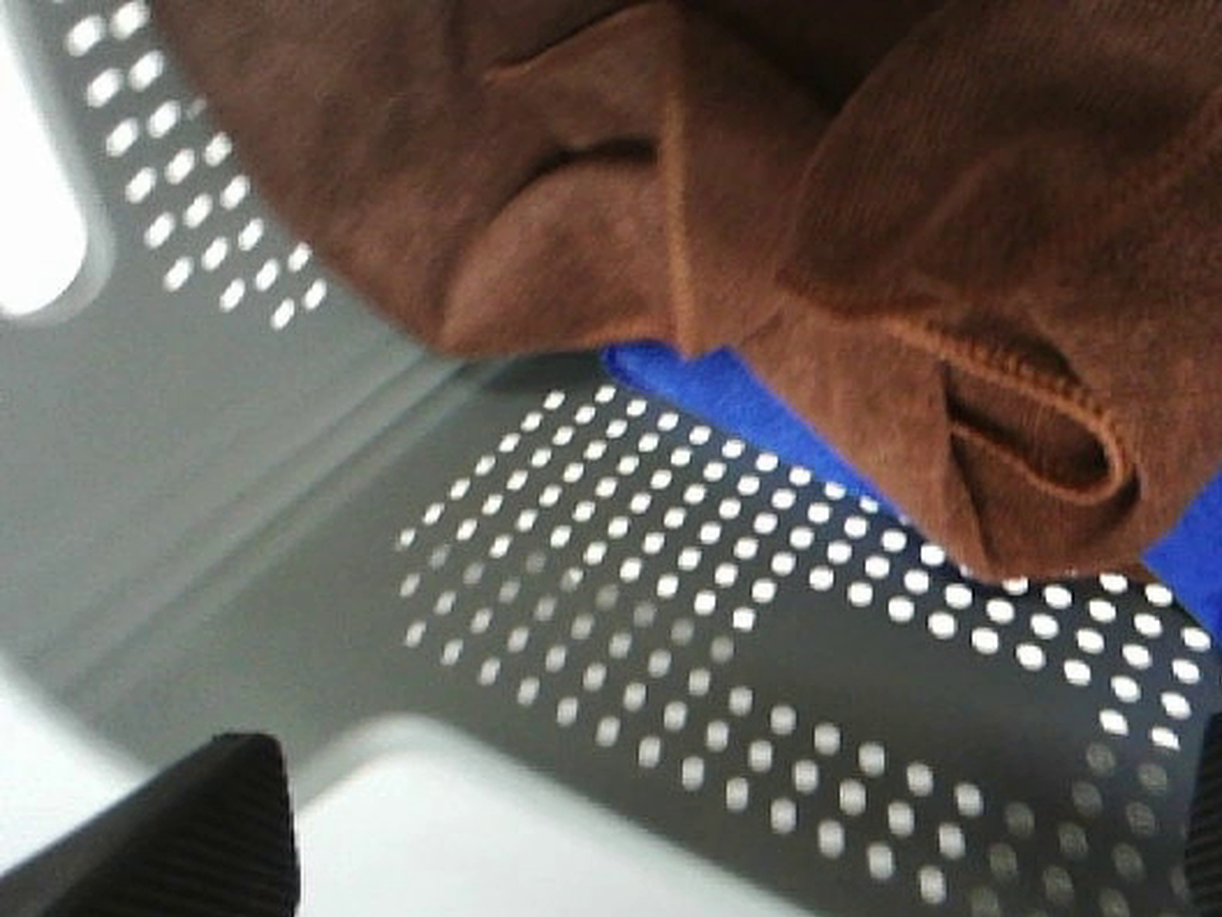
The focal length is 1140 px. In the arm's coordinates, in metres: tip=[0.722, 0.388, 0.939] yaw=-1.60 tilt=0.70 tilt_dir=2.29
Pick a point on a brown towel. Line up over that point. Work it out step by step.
Brown towel: at (926, 207)
Going straight down, the gripper lands at: (1107, 265)
Error right in the image ≈ -0.025 m
Error up in the image ≈ 0.014 m
Image right, in the arm's axes = (cos(yaw), sin(yaw)) = (cos(-1.60), sin(-1.60)) = (-0.029, -1.000)
Image up, in the arm's axes = (-sin(yaw), cos(yaw)) = (1.000, -0.029)
Move = error right × image right + error up × image up = -0.025 × (-0.029, -1.000) + 0.014 × (1.000, -0.029) = (0.015, 0.025) m
Target = tip + move = (0.722, 0.388) + (0.015, 0.025) = (0.737, 0.413) m
Length of the move = √(0.015² + 0.025²) = 0.029 m
Lined up before moving (within 0.02 m)? 0.029 ≥ 0.02, so no
